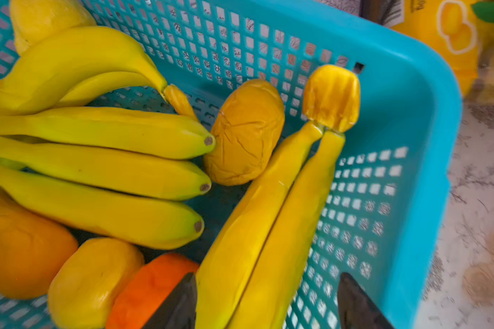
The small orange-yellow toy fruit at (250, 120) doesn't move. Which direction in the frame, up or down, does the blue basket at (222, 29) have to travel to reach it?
Down.

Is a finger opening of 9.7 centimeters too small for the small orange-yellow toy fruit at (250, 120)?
No.

